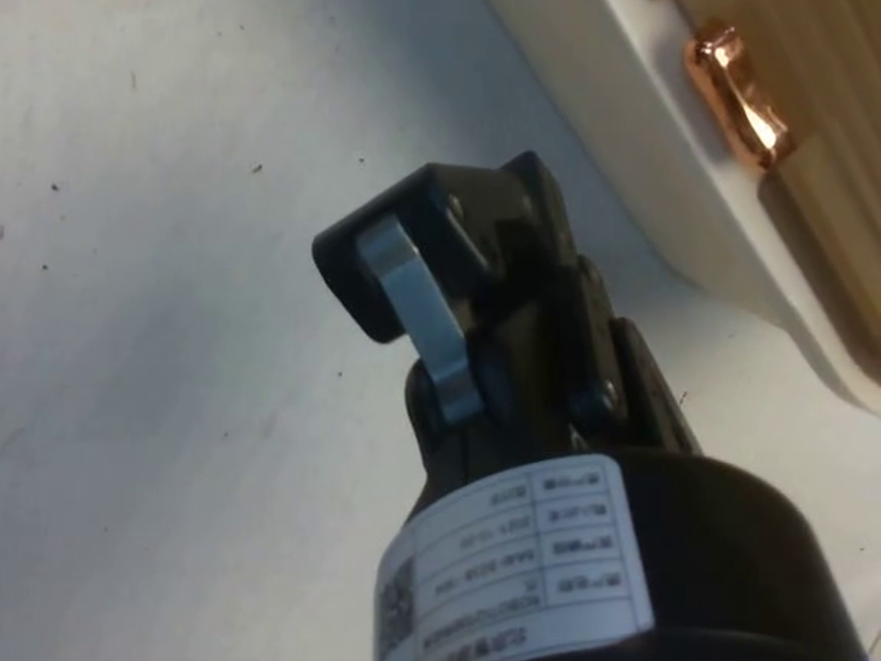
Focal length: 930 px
Q1. Could you tell me how long the small copper handle is in the real world?
A1. Estimated 4.3 cm.

